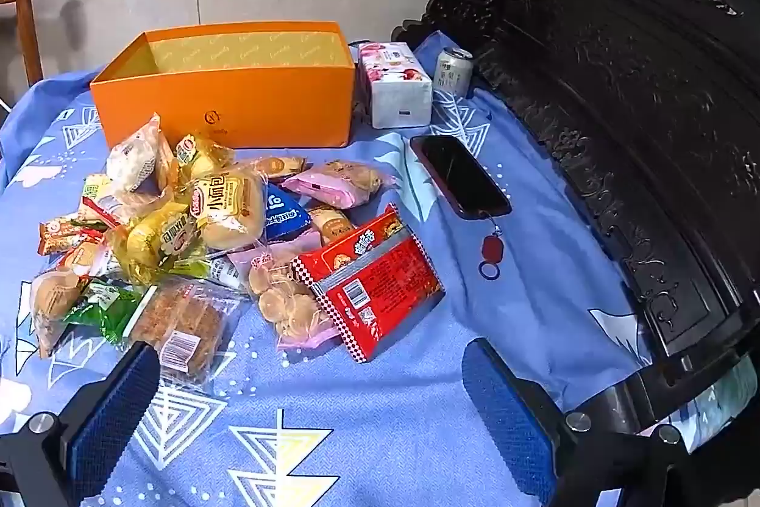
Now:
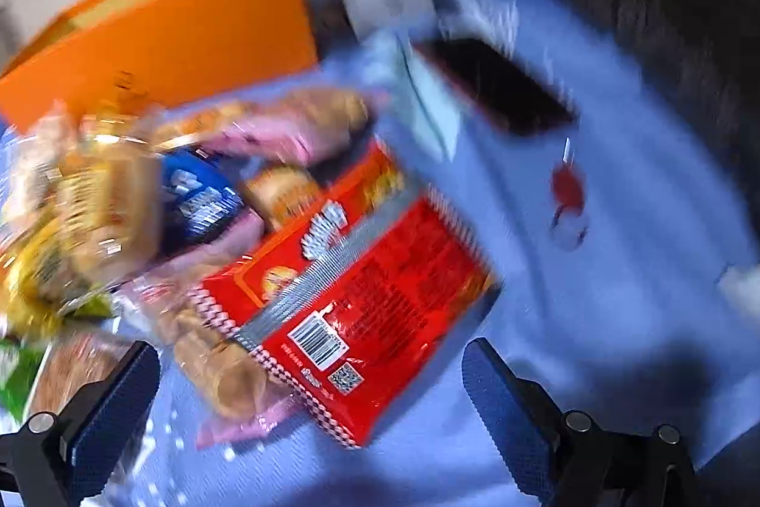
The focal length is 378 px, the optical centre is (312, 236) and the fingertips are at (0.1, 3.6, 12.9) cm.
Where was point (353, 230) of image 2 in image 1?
[377, 244]
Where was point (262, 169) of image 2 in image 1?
[315, 205]
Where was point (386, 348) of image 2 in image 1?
[386, 306]
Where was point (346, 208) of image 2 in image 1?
[374, 232]
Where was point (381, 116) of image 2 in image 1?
[387, 189]
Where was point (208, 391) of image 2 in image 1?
[282, 322]
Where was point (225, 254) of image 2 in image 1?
[299, 248]
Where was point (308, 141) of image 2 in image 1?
[352, 196]
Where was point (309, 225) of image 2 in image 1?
[357, 236]
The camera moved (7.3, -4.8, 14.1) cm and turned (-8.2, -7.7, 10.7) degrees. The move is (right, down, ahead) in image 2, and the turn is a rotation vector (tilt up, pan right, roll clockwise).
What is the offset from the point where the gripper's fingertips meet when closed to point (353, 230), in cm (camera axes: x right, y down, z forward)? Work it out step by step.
Same point in image 1: (377, 244)
Lens distortion: small
Without the rotation = (377, 244) rotated by (8.2, 7.7, -10.7) degrees = (427, 172)
Disparity in x = 427 - 353 = 74 px
Pixels from centre = 427 - 312 = 115 px
Depth = (focal length · move right - pixels from centre · move ahead) / disparity = (378 · 7.3 - 115 · 14.1) / 74 = (2759.4 - 1621.5) / 74 = 1137.9 / 74 = 15.4 cm
Right of the camera = (x - centre x) · depth / focal length = (353 - 312) · 15.4 / 378 = 1.7 cm
Down from the camera = (y - centre y) · depth / focal length = (230 - 236) · 15.4 / 378 = -0.2 cm
Offset = (right, down, depth) - fingertips = (1.7, -0.2, 15.4) - (0.1, 3.6, 12.9) = (1.6, -3.8, 2.5) cm
Would closing now pinch that exact spot? no
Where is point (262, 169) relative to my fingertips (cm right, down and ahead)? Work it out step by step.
Same point in image 1: (315, 205)
Lens distortion: small
Without the rotation = (315, 205) rotated by (8.2, 7.7, -10.7) degrees = (355, 144)
Disparity in x = 355 - 262 = 93 px
Pixels from centre = 355 - 312 = 43 px
Depth = (focal length · move right - pixels from centre · move ahead) / disparity = (378 · 7.3 - 43 · 14.1) / 93 = (2759.4 - 606.3) / 93 = 2153.1 / 93 = 23.2 cm
Right of the camera = (x - centre x) · depth / focal length = (262 - 312) · 23.2 / 378 = -3.1 cm
Down from the camera = (y - centre y) · depth / focal length = (169 - 236) · 23.2 / 378 = -4.1 cm
Offset = (right, down, depth) - fingertips = (-3.1, -4.1, 23.2) - (0.1, 3.6, 12.9) = (-3.2, -7.7, 10.3) cm
Would closing now pinch that exact spot? no
